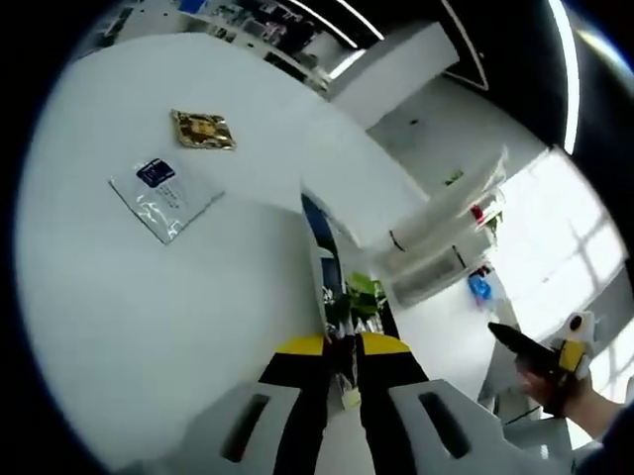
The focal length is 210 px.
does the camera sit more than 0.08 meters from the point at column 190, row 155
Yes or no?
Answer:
Yes
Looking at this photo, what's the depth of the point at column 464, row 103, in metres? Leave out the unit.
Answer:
2.144
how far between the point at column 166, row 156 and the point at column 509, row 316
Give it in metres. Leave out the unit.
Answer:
2.402
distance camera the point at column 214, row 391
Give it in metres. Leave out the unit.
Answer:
0.062
